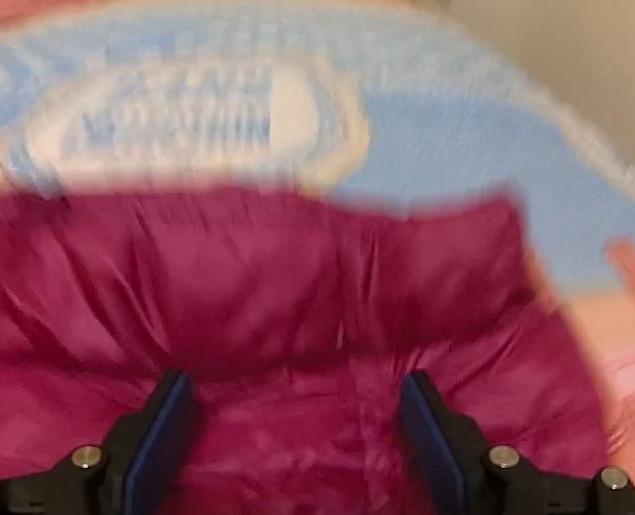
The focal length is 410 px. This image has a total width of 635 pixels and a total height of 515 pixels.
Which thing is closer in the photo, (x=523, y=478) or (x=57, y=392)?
(x=523, y=478)

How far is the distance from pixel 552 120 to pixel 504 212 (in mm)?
402

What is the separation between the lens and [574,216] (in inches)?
10.51

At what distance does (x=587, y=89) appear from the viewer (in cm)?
118.9

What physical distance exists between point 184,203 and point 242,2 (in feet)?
2.589

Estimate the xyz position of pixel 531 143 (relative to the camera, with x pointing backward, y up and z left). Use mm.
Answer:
(-348, 112, -210)

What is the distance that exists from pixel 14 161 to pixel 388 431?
0.322m

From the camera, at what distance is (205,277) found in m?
0.122

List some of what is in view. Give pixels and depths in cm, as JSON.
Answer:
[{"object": "magenta jacket", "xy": [199, 285], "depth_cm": 12.1}]

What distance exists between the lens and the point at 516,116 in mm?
397

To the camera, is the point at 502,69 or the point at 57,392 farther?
the point at 502,69

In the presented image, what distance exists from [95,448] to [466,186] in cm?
27.1

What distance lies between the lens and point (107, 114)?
0.307 metres

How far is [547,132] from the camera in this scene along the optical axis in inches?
15.12

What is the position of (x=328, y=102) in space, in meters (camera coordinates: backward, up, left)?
(-0.350, 0.141, -0.011)

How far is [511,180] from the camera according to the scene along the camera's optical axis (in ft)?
0.945

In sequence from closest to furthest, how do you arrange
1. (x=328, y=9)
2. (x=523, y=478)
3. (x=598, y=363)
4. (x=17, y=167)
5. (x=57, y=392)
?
(x=523, y=478) < (x=57, y=392) < (x=598, y=363) < (x=17, y=167) < (x=328, y=9)

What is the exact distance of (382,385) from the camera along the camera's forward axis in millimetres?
124
